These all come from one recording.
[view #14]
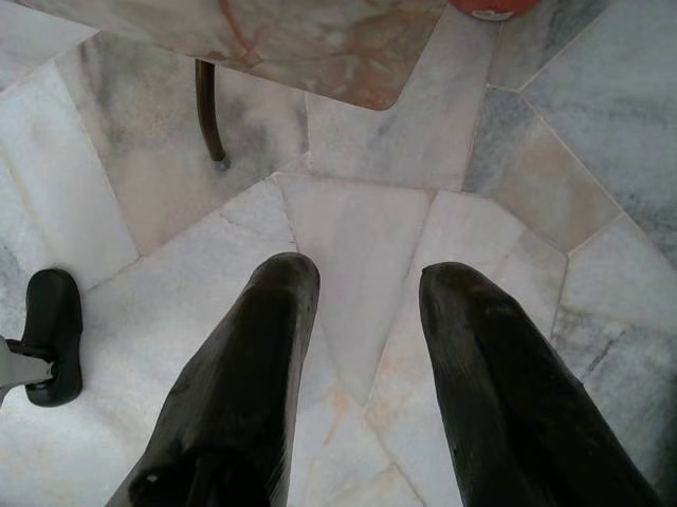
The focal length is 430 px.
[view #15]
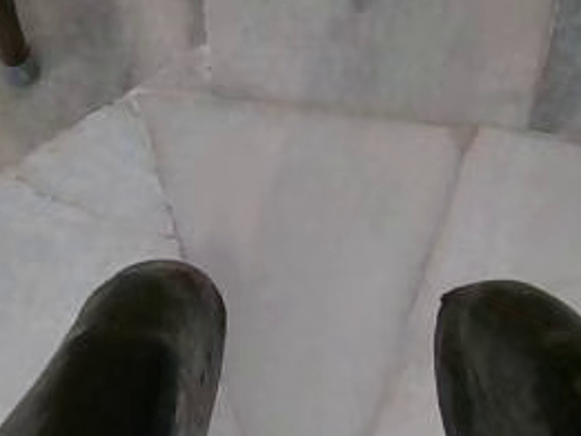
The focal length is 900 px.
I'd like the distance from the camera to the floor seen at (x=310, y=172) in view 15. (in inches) 25.6 inches
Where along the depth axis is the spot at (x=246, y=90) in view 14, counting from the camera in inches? 25.2 inches
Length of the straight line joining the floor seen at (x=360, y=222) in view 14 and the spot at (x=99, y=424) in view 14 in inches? 19.3 inches
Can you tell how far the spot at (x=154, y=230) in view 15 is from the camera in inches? 25.2 inches
